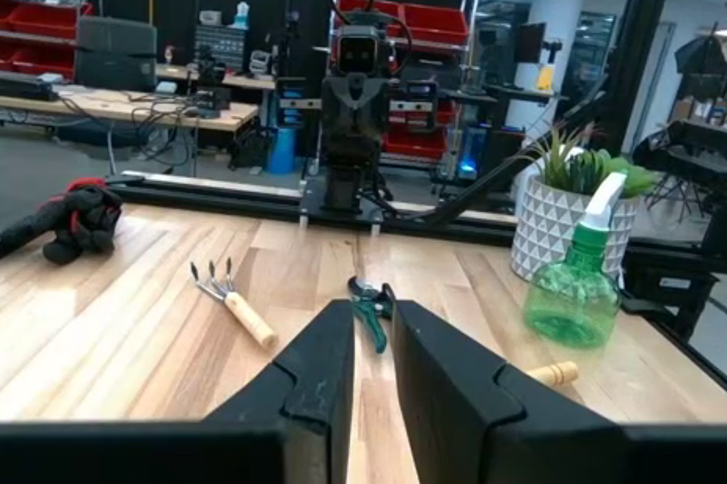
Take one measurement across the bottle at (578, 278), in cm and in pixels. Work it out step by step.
Real size ≈ 16.8 cm
Endpoints: (561, 344), (605, 180)
Size in the image = √((605 - 561)² + (344 - 180)²) = 170 px
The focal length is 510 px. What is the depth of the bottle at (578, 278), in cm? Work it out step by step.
Distance = focal length × real size / size in the image = 510 × 16.8 / 170 = 50.4 cm
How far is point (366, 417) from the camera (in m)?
0.371
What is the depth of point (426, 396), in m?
0.080
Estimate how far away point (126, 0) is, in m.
4.653
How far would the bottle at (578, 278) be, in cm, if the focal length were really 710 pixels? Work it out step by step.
Distance = focal length × real size / size in the image = 710 × 16.8 / 170 = 70.2 cm
